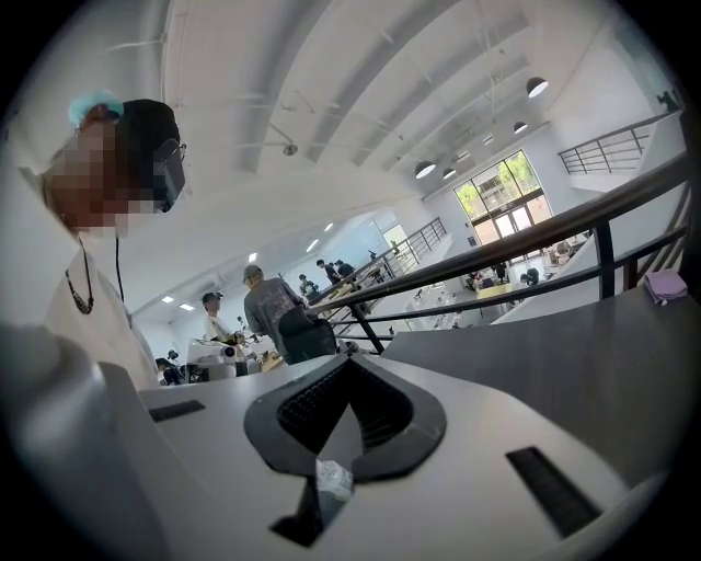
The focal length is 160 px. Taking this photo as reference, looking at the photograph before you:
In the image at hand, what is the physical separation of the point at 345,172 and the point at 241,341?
355.3cm

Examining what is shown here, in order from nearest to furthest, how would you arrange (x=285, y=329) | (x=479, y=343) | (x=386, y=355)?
(x=479, y=343), (x=386, y=355), (x=285, y=329)

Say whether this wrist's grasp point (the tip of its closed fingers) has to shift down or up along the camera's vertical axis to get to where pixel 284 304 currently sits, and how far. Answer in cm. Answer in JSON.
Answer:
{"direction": "down", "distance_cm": 13.9}

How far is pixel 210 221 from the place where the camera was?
6.041ft

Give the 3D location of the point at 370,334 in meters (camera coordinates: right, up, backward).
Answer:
(0.152, -0.415, -1.207)

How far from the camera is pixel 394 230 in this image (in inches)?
168.74

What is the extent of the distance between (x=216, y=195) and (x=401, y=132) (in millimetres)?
3475

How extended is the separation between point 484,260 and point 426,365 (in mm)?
404

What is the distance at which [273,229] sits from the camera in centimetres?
238.0

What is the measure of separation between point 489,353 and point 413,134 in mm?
4128

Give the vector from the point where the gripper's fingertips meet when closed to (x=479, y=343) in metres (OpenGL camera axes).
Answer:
(0.430, -0.158, -0.342)

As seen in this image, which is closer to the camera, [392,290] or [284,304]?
[392,290]

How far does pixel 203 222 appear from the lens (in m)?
1.776

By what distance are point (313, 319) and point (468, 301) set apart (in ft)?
2.812

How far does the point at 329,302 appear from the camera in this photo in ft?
4.483

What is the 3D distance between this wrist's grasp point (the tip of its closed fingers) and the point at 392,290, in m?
0.758

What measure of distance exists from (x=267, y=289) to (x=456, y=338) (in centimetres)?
127.7

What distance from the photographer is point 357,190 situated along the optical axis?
3.359 m

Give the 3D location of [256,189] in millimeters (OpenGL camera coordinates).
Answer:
(-1462, 1413, -2217)

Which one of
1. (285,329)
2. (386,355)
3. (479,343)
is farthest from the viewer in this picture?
(285,329)

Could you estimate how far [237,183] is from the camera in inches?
79.54

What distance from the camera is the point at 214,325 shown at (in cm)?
150.8

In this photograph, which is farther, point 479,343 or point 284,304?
point 284,304

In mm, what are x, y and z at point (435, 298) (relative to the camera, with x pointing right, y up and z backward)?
(2030, -460, -3719)

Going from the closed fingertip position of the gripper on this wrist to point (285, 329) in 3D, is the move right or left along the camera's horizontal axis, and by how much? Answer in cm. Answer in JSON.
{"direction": "left", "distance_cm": 43.9}

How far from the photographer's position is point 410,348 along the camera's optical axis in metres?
0.649
